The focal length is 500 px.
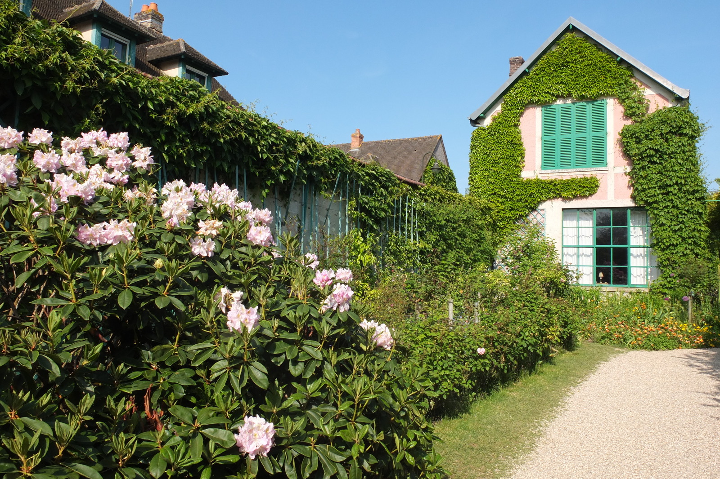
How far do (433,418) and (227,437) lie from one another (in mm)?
3280

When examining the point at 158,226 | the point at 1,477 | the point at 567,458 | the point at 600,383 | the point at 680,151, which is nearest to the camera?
the point at 1,477

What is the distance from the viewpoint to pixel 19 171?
2.33 metres

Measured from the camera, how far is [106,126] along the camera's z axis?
13.1 feet

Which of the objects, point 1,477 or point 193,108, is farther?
point 193,108

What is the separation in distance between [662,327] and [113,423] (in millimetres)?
11009

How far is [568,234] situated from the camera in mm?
13227

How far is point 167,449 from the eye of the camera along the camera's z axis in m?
1.69

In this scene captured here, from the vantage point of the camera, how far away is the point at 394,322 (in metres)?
5.19

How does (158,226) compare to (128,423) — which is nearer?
(128,423)

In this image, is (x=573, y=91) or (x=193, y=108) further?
(x=573, y=91)

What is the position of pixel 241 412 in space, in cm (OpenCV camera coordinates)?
(-44, 65, 187)

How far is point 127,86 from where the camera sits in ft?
13.3

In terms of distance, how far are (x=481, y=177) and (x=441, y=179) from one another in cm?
677

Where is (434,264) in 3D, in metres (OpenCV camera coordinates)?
(1.36, 0.47, 9.12)

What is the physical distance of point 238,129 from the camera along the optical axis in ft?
16.6

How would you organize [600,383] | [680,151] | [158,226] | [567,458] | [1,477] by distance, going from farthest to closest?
[680,151]
[600,383]
[567,458]
[158,226]
[1,477]

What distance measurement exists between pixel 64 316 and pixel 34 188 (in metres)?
0.85

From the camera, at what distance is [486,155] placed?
13914mm

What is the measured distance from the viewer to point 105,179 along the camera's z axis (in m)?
2.61

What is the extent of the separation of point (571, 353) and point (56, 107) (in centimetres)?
821

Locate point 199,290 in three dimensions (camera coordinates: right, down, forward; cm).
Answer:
(-71, 22, 220)

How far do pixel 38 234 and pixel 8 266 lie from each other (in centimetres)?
32
